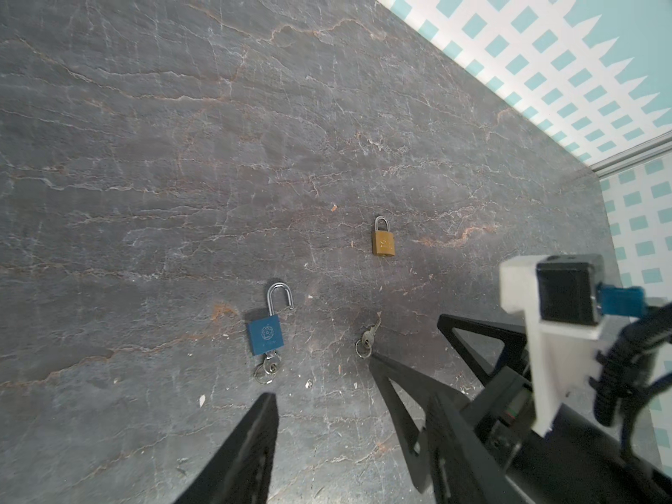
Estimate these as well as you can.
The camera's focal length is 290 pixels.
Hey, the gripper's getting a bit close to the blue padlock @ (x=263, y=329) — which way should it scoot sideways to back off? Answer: right
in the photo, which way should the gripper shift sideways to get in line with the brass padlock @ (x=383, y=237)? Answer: right
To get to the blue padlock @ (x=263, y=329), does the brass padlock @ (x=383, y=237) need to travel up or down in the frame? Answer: down
